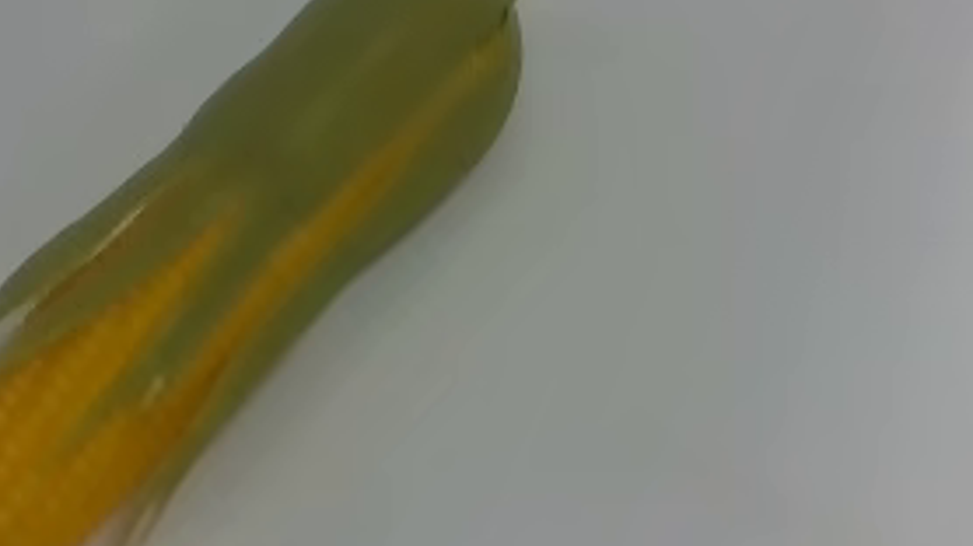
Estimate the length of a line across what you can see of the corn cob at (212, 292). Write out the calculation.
Real size ≈ 4.7 cm
Edge pixels: (119, 186), (274, 362)
Apparent size = √((274 - 119)² + (362 - 186)²) = 235 px
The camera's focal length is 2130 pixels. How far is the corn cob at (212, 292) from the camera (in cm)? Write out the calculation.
Depth = focal length × real size / apparent size = 2130 × 4.7 / 235 = 42.6 cm
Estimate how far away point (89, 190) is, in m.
0.481
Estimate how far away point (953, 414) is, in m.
0.425
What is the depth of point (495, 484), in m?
0.423
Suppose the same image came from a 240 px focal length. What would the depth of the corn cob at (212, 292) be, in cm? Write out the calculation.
Depth = focal length × real size / apparent size = 240 × 4.7 / 235 = 4.8 cm
